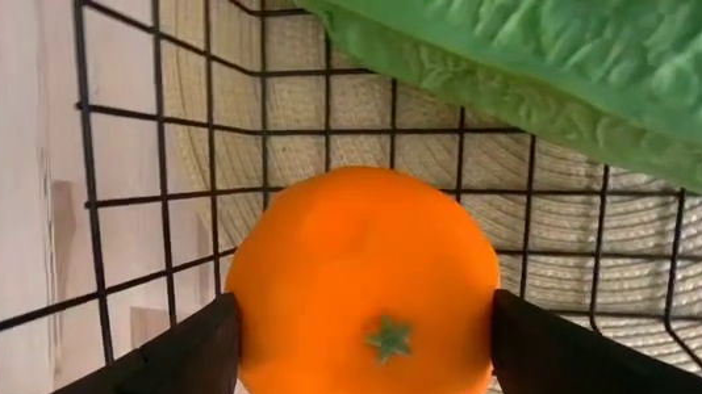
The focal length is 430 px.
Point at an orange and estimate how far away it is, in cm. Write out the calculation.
Position in the image: (363, 277)
Edges: (243, 325), (495, 288)
Size in pixels = sqrt((495 - 243)**2 + (325 - 288)**2) = 255 px
Physical size ~ 5.9 cm
Distance = focal length * physical size / size in pixels = 430 * 5.9 / 255 = 9.9 cm
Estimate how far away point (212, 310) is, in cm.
9.2
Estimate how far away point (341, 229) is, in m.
0.097
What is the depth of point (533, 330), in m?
0.082
